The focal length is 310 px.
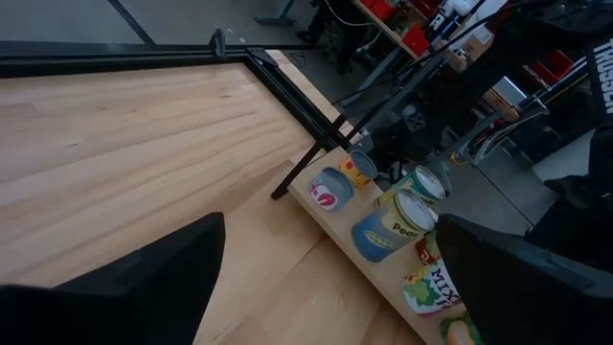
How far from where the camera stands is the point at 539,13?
405mm

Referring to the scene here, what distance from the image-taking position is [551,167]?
455.1cm

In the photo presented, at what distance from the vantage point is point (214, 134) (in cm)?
49.7

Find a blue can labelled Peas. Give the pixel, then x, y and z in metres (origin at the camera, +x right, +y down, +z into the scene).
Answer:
(389, 227), at (0.109, 0.070, 0.418)

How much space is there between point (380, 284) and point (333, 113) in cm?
46.7

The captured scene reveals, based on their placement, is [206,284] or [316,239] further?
[316,239]

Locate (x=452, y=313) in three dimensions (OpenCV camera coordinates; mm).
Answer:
(225, 216, 481)

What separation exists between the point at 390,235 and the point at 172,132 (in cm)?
34.1

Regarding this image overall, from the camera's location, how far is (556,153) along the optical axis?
450.7cm

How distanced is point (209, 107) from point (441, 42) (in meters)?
2.315

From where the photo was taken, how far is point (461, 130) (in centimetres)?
288.7

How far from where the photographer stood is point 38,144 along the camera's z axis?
1.084ft

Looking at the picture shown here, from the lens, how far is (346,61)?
3.402 m

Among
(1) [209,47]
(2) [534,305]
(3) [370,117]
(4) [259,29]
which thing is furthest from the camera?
(4) [259,29]

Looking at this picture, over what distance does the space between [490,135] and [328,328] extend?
311.5 cm

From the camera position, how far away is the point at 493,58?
462 mm

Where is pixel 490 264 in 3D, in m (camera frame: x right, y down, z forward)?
(0.047, 0.023, 0.080)

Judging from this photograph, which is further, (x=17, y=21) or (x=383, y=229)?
(x=17, y=21)
